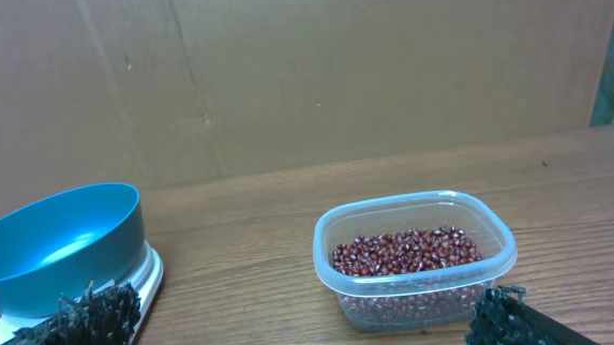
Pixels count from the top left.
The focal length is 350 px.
- From the camera, how far is the point at (353, 75)? In millimetres, please. Roughly is fine.
- Roughly 574 mm
- Seen from the camera, which is farther off, the point at (115, 210) or the point at (416, 117)?
- The point at (416, 117)
- Which is nearer in depth, the point at (256, 242) or the point at (164, 58)?
- The point at (256, 242)
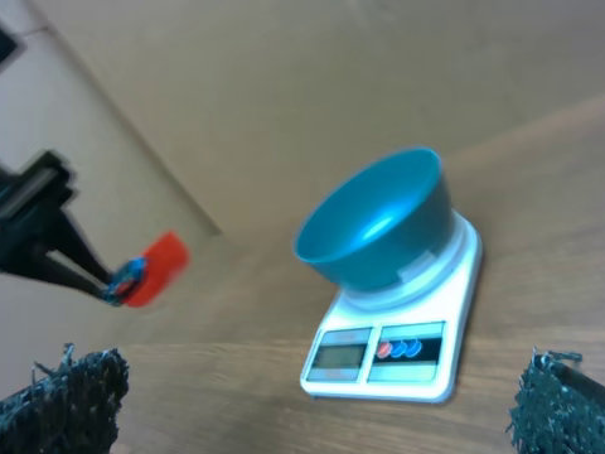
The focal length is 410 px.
- From the camera, how far is the point at (497, 390)? In millimetres, please. Roughly is fine.
- Roughly 274 mm
- Seen from the camera, which is farther off, the point at (308, 187) or the point at (240, 387)?
- The point at (308, 187)
- Which is nearer in depth, the point at (233, 187) or the point at (115, 385)?
- The point at (115, 385)
